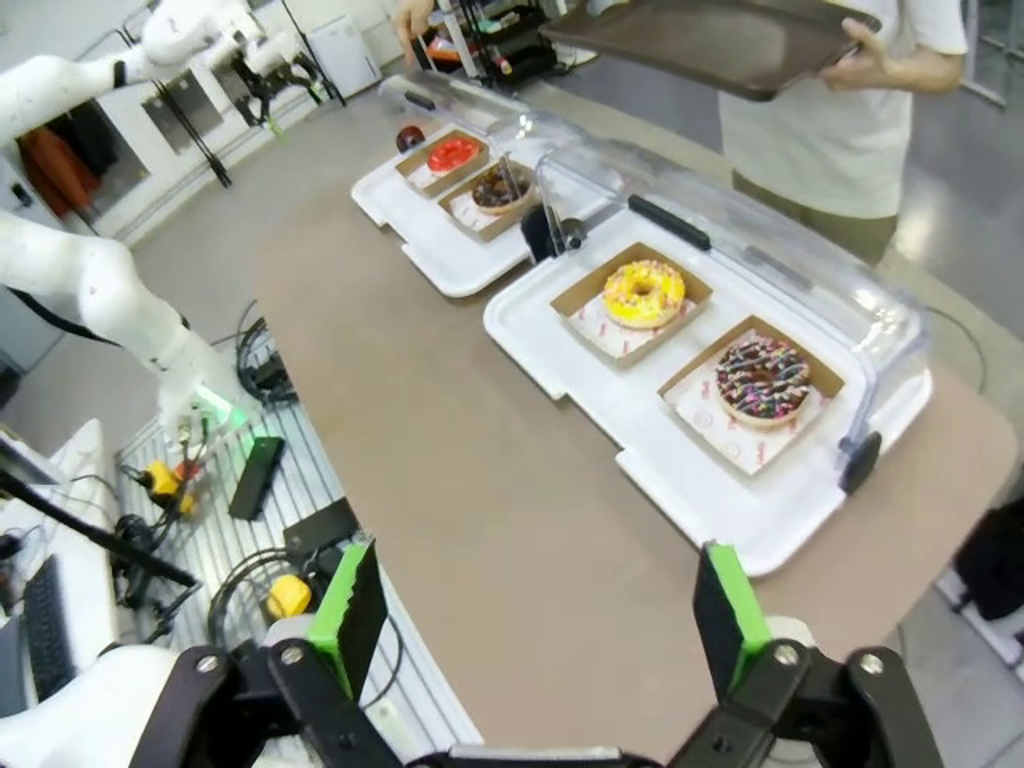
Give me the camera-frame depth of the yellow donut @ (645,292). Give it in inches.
25.4 in.

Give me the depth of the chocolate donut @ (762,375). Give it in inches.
20.5 in.

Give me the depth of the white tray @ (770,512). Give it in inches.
18.7 in.

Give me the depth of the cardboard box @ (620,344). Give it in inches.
24.7 in.

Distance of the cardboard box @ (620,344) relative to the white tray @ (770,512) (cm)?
24.7 cm.

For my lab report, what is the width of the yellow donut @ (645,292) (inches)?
3.6 in.

